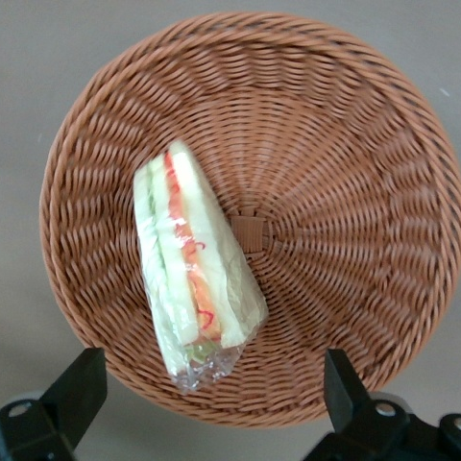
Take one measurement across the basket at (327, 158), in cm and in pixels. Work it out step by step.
True size ≈ 29.1 cm
Opposite edges: (64, 312), (440, 124)
Size in the image = sqrt((440 - 64)^2 + (312 - 124)^2) = 420 px
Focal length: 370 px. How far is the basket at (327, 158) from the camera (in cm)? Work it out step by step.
Depth = focal length * true size / size in the image = 370 * 29.1 / 420 = 25.6 cm
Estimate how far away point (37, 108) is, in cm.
29.5
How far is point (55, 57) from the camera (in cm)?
28.6
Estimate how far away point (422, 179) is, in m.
0.249
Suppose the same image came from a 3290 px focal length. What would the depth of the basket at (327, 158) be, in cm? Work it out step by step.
Depth = focal length * true size / size in the image = 3290 * 29.1 / 420 = 227.9 cm
